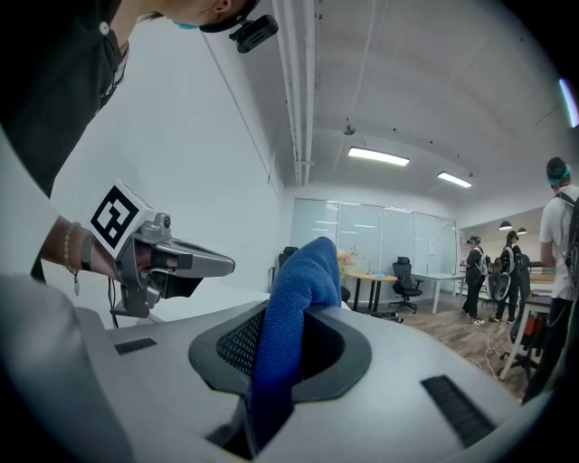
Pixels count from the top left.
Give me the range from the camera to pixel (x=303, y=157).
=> 2.438m
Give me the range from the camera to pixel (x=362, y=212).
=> 3.262m
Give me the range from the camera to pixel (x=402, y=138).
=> 2.265m
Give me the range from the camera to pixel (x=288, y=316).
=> 0.071m
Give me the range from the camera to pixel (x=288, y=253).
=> 3.086m
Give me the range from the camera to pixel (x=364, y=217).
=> 3.238m
